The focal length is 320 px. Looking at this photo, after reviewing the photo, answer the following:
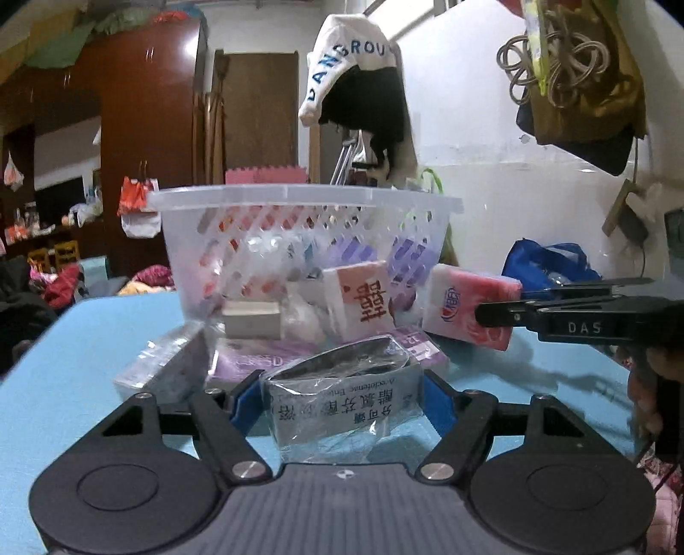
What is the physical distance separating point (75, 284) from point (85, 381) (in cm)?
91.9

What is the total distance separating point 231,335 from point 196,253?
79 millimetres

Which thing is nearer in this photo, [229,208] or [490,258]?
[229,208]

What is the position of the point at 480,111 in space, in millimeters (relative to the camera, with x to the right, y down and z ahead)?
(456, -629, 835)

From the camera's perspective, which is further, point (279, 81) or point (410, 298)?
point (279, 81)

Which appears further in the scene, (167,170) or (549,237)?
(167,170)

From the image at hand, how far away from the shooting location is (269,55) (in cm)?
227.2

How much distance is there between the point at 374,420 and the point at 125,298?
364mm

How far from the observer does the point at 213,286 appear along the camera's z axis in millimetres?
245

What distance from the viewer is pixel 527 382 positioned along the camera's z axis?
0.222 metres

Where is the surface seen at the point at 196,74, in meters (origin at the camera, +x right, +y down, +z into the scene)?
(-1.140, -1.798, 1.838)

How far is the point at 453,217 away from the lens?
1089 mm

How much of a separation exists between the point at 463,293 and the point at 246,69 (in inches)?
122.81

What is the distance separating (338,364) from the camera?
14.3 cm

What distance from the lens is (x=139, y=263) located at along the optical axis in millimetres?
2126

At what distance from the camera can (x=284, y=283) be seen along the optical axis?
0.260 metres

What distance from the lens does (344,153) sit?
6.125 ft

